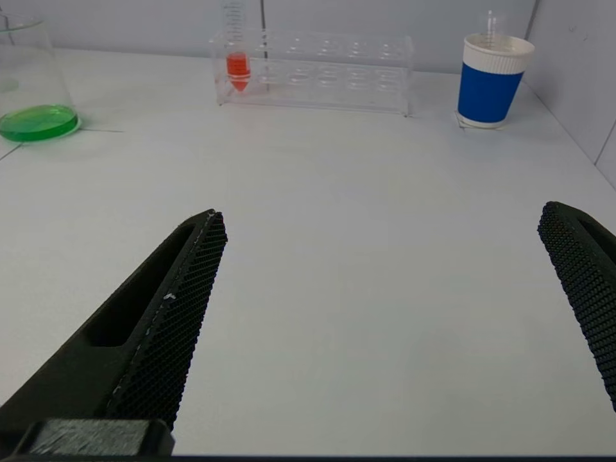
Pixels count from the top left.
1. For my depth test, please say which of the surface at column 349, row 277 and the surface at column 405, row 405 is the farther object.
The surface at column 349, row 277
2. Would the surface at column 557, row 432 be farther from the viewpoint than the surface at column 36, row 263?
Nope
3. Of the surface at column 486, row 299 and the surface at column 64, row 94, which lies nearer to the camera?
The surface at column 486, row 299
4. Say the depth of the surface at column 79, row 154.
About 433 millimetres
